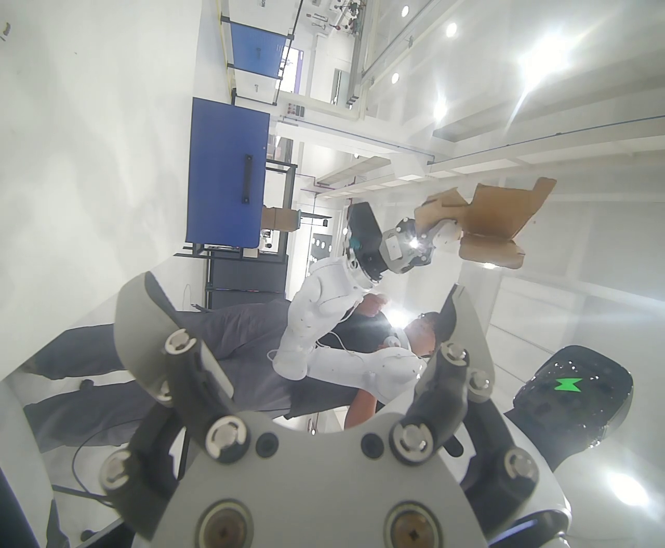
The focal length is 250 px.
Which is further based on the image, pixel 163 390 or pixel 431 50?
pixel 431 50

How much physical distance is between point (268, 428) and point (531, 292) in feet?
17.961

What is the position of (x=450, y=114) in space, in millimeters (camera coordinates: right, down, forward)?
(2546, -3193, 4826)

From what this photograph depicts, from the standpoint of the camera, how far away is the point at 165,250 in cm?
48.0

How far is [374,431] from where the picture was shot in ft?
0.200

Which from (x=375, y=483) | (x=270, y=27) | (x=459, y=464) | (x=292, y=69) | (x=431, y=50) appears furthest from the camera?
(x=292, y=69)

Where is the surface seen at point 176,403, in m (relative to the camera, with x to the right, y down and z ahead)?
(-0.041, 0.037, 0.068)

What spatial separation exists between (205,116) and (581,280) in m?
5.355

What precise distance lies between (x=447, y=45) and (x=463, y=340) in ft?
20.954

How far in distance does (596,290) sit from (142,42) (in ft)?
18.042

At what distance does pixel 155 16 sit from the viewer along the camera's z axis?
0.994 ft

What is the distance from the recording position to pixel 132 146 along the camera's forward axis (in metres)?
0.303

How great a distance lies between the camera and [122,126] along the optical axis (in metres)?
0.273

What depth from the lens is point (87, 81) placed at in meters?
0.198

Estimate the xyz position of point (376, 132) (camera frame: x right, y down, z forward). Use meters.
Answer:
(1.239, -3.291, 5.698)

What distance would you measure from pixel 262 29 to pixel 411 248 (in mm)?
4955

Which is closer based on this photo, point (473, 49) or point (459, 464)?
point (459, 464)

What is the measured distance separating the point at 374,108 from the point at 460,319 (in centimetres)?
742.0

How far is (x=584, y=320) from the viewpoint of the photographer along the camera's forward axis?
3.675m

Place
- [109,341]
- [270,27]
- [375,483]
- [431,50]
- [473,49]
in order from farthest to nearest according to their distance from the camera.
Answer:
1. [431,50]
2. [473,49]
3. [270,27]
4. [109,341]
5. [375,483]

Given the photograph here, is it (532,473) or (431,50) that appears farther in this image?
(431,50)

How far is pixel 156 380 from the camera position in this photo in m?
0.078

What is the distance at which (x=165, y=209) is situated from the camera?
1.500 feet
